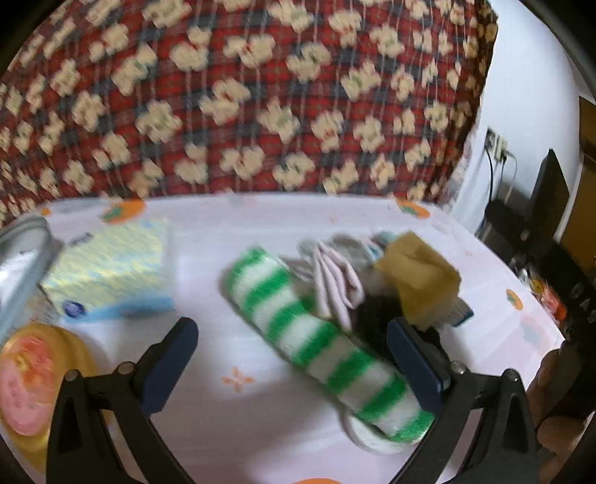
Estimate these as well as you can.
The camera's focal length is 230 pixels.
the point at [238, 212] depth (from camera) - 35 centimeters
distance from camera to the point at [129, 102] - 23 centimeters
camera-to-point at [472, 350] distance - 17 centimeters
